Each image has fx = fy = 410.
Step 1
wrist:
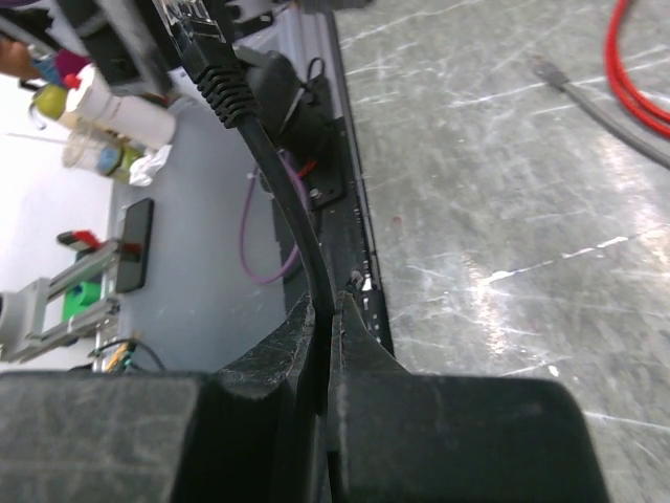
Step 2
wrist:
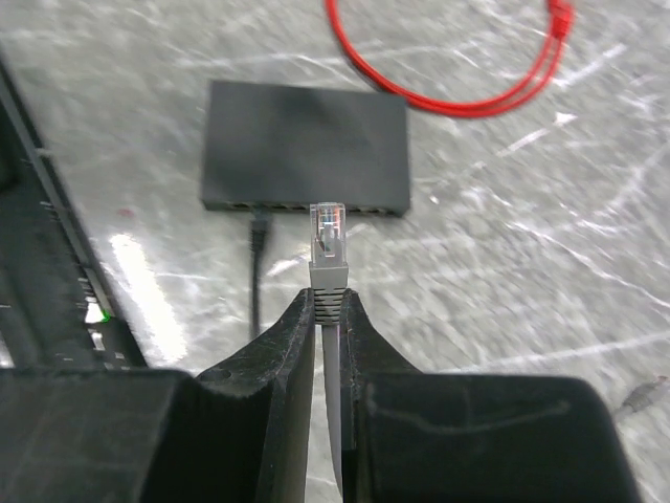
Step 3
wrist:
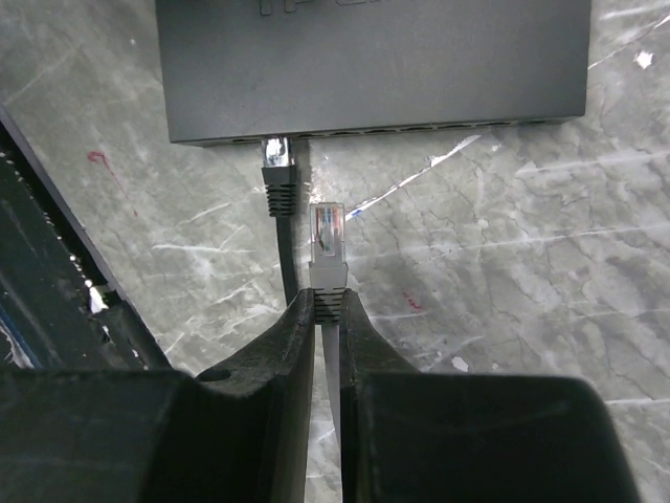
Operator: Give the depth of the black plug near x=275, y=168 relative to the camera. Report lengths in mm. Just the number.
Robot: 174
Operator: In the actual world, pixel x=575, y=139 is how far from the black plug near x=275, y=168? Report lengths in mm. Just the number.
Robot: 122
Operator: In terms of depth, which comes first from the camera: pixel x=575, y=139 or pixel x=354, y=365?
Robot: pixel x=354, y=365
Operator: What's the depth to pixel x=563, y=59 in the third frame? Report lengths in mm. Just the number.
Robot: 138
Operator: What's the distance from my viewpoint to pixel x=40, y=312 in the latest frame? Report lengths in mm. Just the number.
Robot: 229
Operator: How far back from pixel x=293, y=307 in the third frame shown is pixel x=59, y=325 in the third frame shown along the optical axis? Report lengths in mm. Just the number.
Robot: 106
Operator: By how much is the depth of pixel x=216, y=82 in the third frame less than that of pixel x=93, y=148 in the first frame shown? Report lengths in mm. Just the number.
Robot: 588
